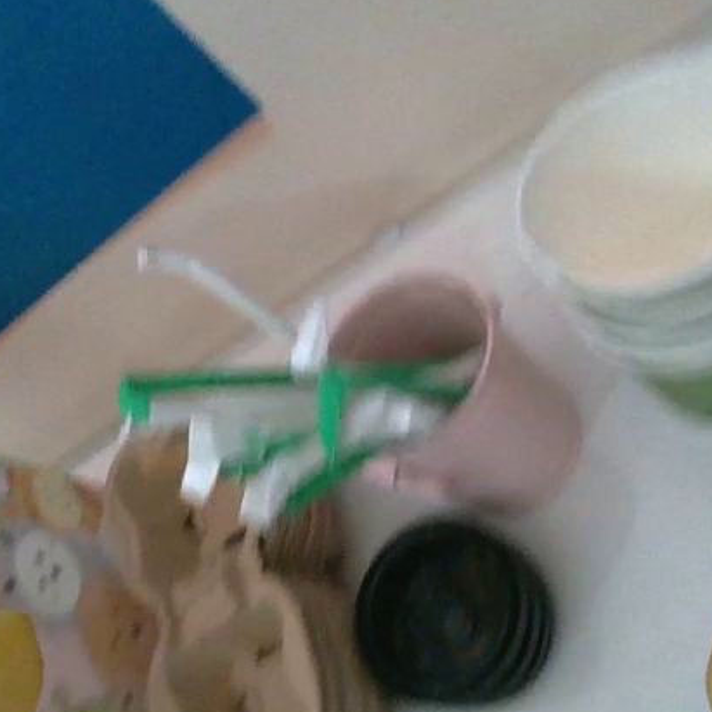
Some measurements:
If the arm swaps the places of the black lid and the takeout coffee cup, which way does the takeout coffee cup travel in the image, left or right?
left
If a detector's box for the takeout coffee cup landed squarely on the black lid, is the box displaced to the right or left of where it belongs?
left
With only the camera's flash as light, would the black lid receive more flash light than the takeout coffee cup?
no
